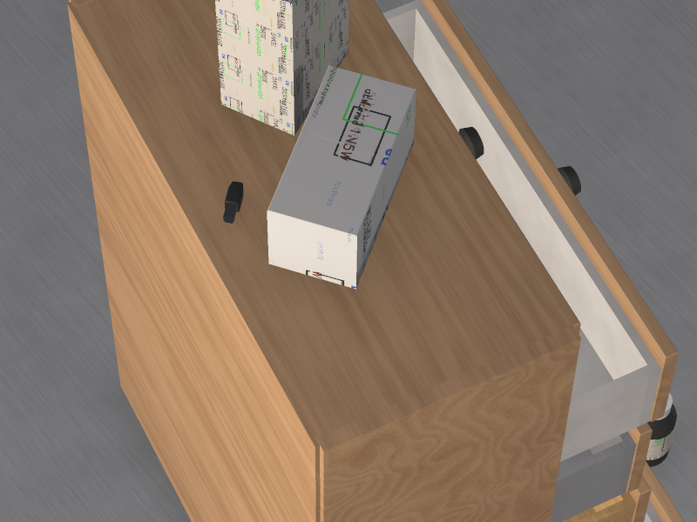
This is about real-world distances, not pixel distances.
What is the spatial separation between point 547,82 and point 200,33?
31.70 inches

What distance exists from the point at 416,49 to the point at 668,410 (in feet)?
1.443

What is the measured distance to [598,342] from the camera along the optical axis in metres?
2.090

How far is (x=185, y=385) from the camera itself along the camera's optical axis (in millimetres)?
2176

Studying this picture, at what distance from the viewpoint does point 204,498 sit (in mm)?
2313

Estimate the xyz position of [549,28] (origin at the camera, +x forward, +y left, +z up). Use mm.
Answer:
(2753, -217, 252)

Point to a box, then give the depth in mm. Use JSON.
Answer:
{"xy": [341, 177], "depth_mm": 1822}

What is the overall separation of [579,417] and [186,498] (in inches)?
21.09

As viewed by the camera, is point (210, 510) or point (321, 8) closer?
point (321, 8)

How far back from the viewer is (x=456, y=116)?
86.69 inches

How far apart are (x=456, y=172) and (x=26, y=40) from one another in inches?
37.29

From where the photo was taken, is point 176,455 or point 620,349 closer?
point 620,349

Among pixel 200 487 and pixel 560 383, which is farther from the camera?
pixel 200 487

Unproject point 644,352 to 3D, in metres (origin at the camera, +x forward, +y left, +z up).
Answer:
(2.008, -0.234, -0.073)

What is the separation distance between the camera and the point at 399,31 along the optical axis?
220.4cm

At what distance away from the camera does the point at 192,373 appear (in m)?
2.119

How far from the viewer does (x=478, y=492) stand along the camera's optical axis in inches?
77.63

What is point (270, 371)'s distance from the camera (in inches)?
71.97
